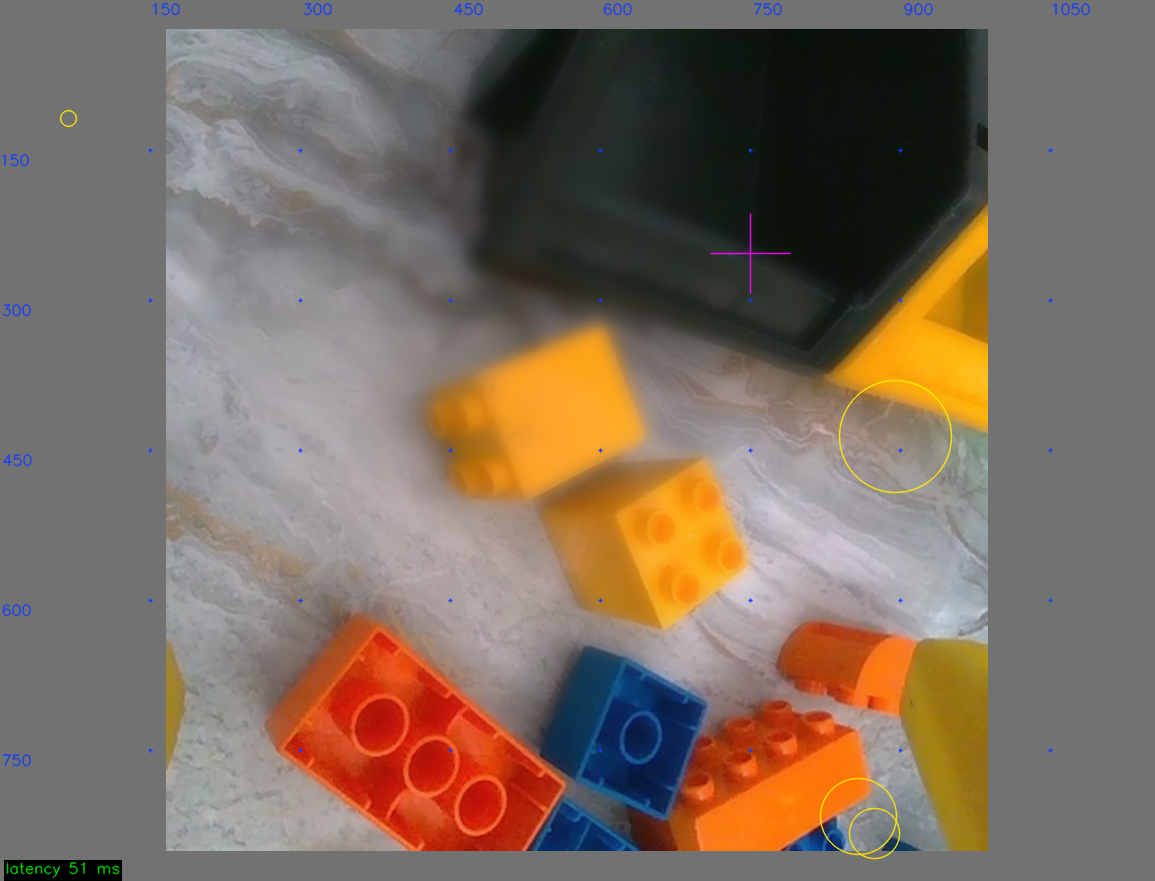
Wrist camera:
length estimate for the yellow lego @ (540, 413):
5 centimetres
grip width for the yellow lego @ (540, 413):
3 centimetres
